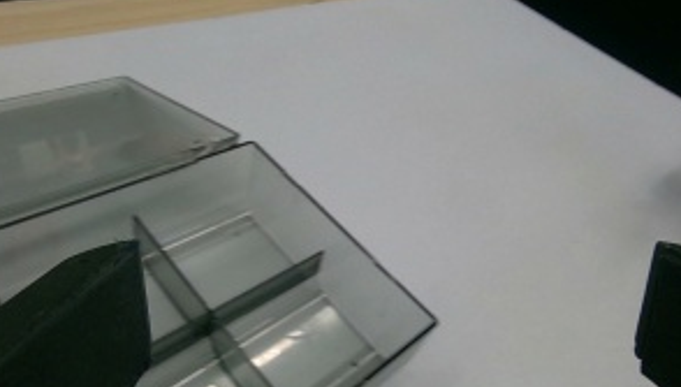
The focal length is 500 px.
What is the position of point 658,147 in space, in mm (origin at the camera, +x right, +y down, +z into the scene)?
(288, -42, 450)

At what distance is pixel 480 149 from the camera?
1.235ft

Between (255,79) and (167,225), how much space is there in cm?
17.1

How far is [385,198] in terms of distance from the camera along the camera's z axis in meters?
0.31

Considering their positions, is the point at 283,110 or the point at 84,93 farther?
the point at 283,110

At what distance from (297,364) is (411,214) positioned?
0.413 ft

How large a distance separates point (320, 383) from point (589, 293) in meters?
0.18

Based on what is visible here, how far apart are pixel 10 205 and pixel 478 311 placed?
0.721ft

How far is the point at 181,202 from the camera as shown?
0.24 meters

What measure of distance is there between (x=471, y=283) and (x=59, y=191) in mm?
206

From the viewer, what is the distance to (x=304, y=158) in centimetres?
31.9

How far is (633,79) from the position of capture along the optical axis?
55.4cm

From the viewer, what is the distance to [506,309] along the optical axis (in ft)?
0.87

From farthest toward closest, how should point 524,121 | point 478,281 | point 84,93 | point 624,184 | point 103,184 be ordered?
point 524,121 → point 624,184 → point 84,93 → point 478,281 → point 103,184

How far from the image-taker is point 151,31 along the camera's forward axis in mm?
390

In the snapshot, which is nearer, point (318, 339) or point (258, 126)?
point (318, 339)

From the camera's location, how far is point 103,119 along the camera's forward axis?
10.65 inches

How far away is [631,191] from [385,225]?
0.724ft

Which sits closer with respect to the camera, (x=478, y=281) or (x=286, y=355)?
(x=286, y=355)

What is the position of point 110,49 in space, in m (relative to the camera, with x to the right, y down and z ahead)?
(-0.161, -0.100, 0.357)

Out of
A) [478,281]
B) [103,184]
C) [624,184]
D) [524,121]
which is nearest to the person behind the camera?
[103,184]

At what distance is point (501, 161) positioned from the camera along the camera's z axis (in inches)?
14.61

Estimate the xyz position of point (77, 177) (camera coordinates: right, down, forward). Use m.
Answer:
(-0.114, -0.007, 0.219)
